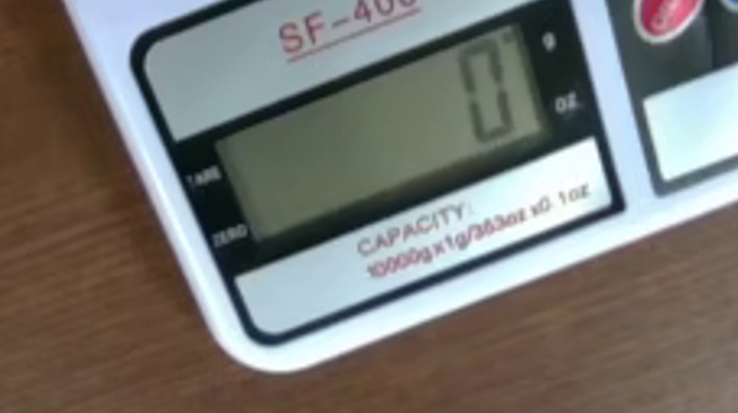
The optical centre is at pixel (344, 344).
Measured from the camera, what are the coordinates of the small display along x right, y up, z backward? Please use meters.

0.018, 0.037, -0.170

